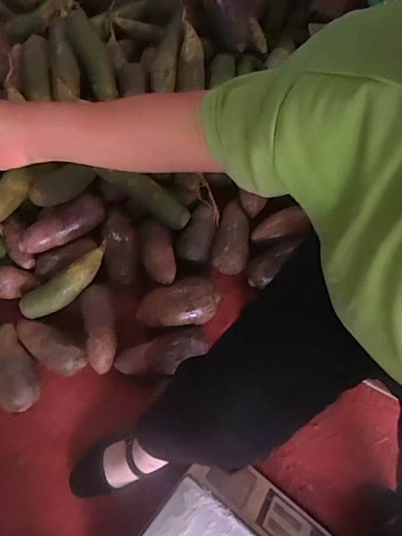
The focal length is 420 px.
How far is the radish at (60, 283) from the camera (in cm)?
80.3
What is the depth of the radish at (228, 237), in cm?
83.9
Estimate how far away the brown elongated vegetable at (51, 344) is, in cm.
79.9
